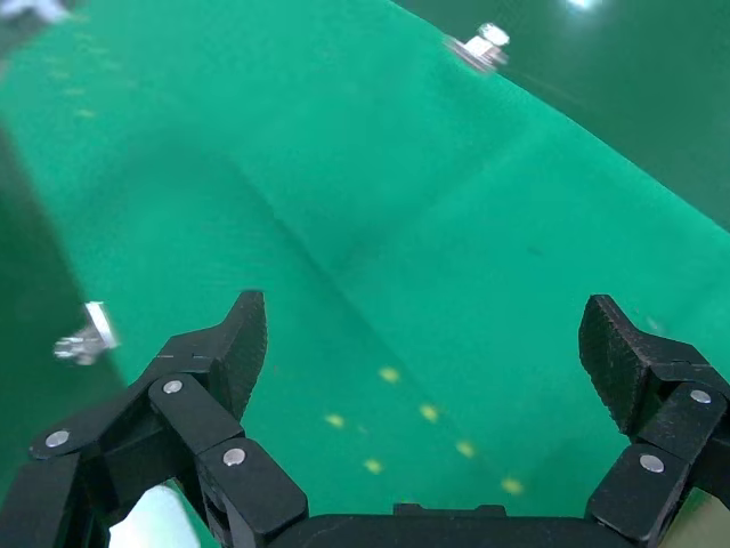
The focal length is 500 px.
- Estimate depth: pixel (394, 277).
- The depth is 22.3 in.
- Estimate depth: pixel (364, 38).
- The depth is 28.4 in.
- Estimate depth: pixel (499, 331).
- The depth is 19.7 in.
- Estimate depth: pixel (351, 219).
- The depth is 24.2 in.
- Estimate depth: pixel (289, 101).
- The depth is 28.6 in.
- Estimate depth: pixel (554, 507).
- The depth is 16.8 in.
